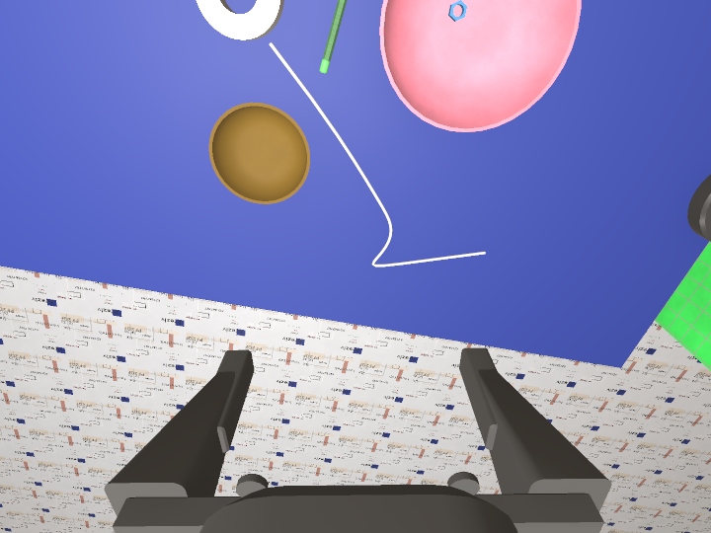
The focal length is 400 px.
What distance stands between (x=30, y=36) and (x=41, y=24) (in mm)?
16

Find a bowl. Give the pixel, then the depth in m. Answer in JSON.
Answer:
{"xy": [259, 153], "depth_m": 0.386}

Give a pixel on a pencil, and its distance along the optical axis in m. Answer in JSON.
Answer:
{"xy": [333, 36], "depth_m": 0.337}

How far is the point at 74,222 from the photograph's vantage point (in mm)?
424

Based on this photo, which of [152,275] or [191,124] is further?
[152,275]

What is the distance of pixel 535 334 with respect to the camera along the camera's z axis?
499 millimetres

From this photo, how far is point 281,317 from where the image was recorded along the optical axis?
4.033ft

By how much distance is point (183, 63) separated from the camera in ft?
1.16

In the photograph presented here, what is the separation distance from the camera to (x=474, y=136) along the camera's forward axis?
384 millimetres

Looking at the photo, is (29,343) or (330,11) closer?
(330,11)

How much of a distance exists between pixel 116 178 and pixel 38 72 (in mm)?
104

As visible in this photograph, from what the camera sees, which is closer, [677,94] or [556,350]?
[677,94]

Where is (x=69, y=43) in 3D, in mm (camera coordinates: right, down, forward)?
(-247, -192, 345)

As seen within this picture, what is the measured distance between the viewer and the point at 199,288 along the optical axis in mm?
464

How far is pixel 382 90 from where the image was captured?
0.36 meters

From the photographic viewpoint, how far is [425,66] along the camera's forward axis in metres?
0.35

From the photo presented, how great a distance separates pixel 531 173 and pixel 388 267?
17.7 cm

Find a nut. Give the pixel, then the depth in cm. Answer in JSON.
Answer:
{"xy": [463, 10], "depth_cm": 32.6}

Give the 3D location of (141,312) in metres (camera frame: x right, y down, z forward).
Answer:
(-0.652, 0.140, 1.218)

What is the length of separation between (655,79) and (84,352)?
1546 millimetres
